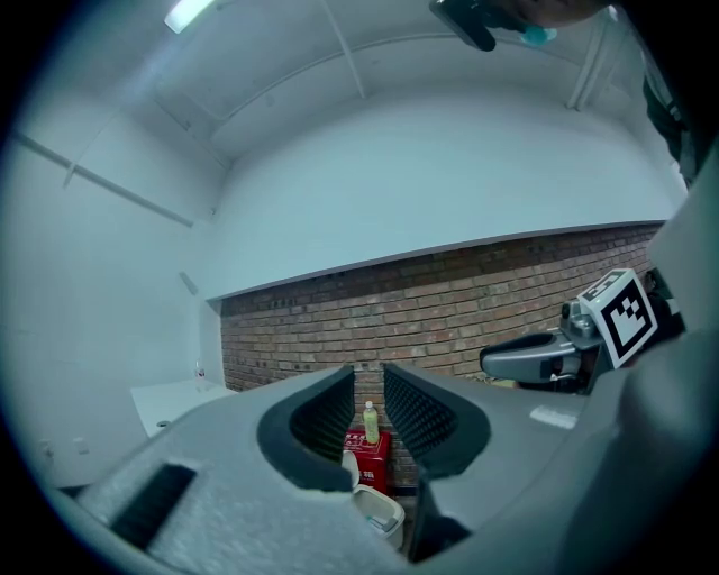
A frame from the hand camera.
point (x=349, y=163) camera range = 92.5 cm
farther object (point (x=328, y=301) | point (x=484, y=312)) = point (x=328, y=301)
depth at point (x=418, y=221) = 74.2 cm
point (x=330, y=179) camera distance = 94.2 cm
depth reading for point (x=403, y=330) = 80.8 cm
